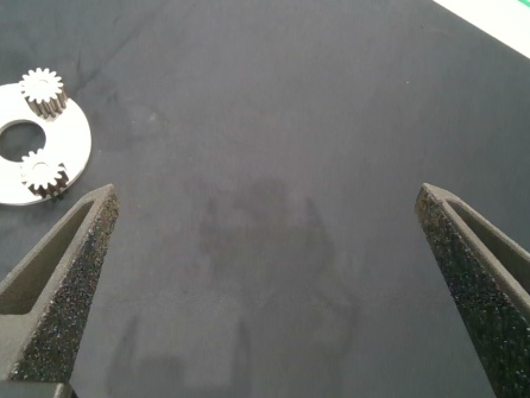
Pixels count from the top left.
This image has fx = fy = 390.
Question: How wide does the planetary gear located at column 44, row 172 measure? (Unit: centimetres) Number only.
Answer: 4.7

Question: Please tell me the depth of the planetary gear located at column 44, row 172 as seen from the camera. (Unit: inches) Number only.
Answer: 14.5

